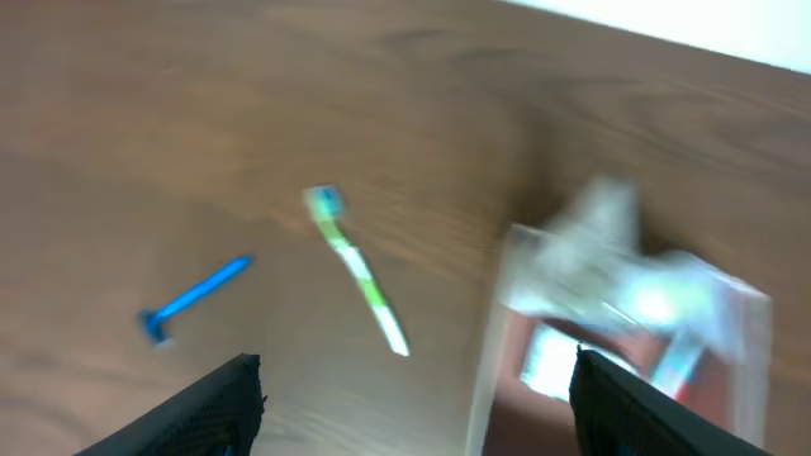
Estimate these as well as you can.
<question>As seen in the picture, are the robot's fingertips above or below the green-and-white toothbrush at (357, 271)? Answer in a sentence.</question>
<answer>The robot's fingertips appear below the green-and-white toothbrush at (357, 271) in the picture.</answer>
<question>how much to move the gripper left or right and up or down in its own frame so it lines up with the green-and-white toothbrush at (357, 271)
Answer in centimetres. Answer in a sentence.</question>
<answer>Aligning the claw with the green-and-white toothbrush at (357, 271) in the gripper's frame takes 5.1 cm left and 15.0 cm down.</answer>
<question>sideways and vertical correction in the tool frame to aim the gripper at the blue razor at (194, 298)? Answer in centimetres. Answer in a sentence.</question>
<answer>To line the gripper up with the blue razor at (194, 298) in its own frame, it should move 21.5 cm left and 17.2 cm down.</answer>
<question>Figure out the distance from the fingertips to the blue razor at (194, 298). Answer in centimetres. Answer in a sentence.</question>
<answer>The distance from the fingertips to the blue razor at (194, 298) is 38.4 cm.</answer>
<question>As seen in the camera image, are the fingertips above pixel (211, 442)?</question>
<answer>Yes.</answer>
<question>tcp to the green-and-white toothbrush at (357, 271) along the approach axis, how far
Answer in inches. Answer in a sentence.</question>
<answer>The approach depth from the fingertips to the green-and-white toothbrush at (357, 271) is about 11.2 in.</answer>
